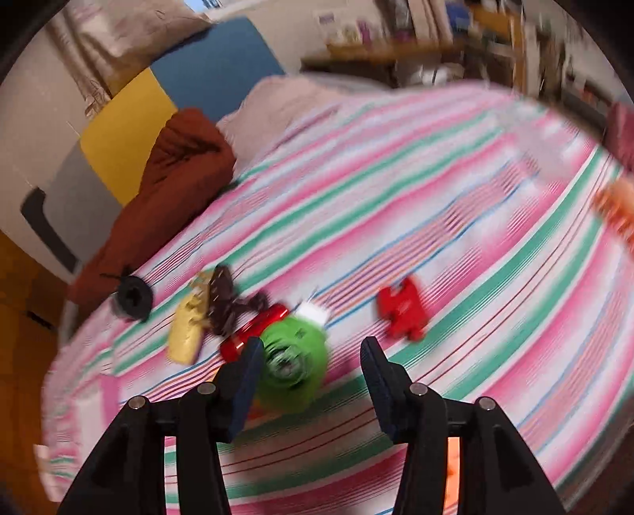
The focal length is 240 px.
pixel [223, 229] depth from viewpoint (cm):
28.8
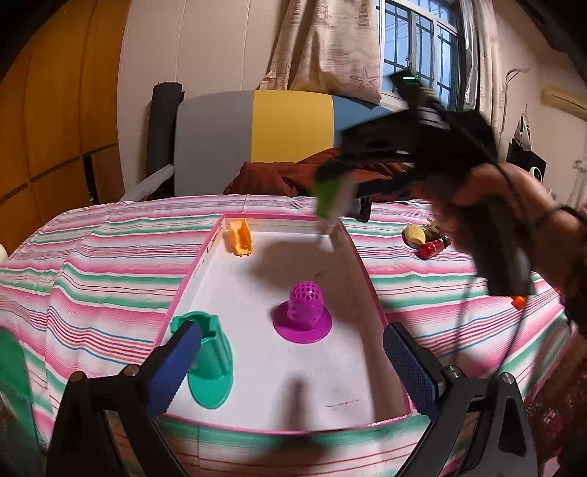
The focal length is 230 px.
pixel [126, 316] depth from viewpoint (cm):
19.6
